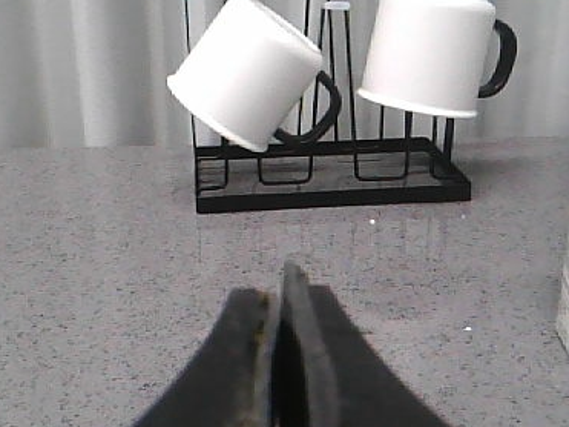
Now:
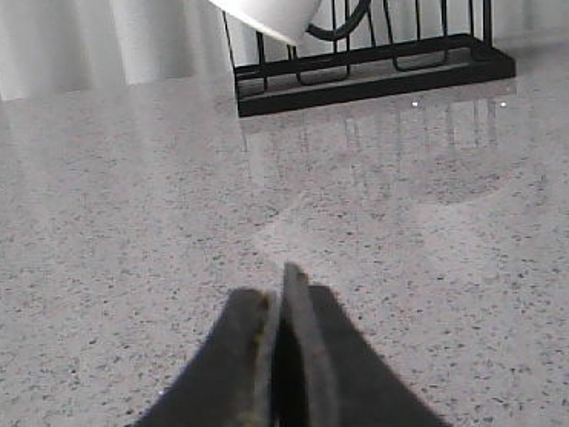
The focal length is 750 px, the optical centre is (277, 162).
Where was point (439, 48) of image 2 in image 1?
[400, 149]
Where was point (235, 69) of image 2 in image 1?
[196, 148]
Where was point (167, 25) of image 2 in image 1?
[132, 91]
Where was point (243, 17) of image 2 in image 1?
[211, 123]
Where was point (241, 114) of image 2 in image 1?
[199, 209]
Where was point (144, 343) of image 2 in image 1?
out of view
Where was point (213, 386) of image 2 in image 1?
on the gripper
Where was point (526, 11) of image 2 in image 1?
[486, 117]
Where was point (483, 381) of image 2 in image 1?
out of view
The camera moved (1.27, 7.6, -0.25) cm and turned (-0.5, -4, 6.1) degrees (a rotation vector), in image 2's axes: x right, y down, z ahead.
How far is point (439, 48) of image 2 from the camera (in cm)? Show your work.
Same point in image 1: (400, 149)
Lens distortion: small
Without the rotation = (400, 149) rotated by (0.5, 4, -6.1) degrees = (452, 126)
Parallax in y = 126 - 48 = 78 px
Pixels from centre = 126 - 162 = -36 px
Depth = (focal length * move down - pixels from centre * move ahead) / parallax = (750 * 7.6 - (-36) * (-0.25)) / 78 = (5700 - 9) / 78 = 5691 / 78 = 73.0 cm
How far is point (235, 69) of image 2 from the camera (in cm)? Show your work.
Same point in image 1: (196, 148)
Lens distortion: small
Without the rotation = (196, 148) rotated by (0.5, 4, -6.1) degrees = (247, 147)
Parallax in y = 147 - 69 = 78 px
Pixels from centre = 147 - 162 = -15 px
Depth = (focal length * move down - pixels from centre * move ahead) / parallax = (750 * 7.6 - (-15) * (-0.25)) / 78 = (5700 - 3.75) / 78 = 5696.25 / 78 = 73.0 cm
